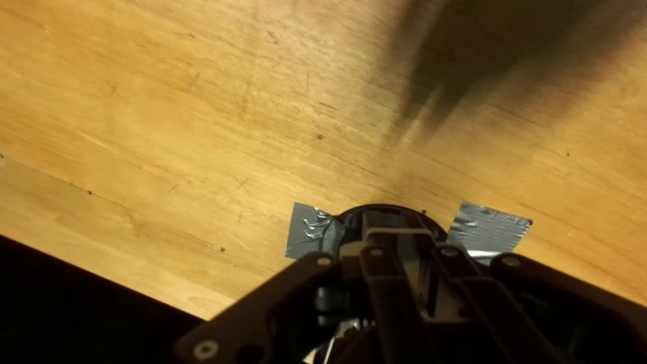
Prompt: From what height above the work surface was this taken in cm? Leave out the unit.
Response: 20.6

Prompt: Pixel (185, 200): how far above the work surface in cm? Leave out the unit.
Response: 0.0

